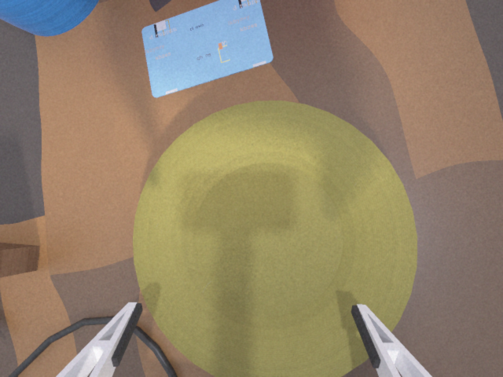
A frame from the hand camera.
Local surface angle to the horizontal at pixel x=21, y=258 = 90 deg
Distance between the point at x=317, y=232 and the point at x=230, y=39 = 13.7 centimeters
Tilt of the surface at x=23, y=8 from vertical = 4 deg
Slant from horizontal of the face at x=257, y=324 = 27 deg
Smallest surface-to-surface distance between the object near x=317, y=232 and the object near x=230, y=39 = 3.1 centimeters
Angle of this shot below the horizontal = 77 deg
